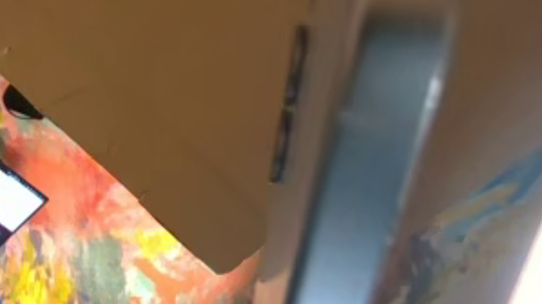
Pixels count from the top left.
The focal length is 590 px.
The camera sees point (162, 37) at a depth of 0.876 meters.
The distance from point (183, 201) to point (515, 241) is 2.375 meters.
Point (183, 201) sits 0.982 meters from the camera.
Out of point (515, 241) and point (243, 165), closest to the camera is point (243, 165).
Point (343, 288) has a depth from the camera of 0.061 meters.
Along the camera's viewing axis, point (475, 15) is 0.875 meters out.
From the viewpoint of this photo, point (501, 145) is 0.948 meters away.
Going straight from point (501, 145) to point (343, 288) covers 0.948 meters.
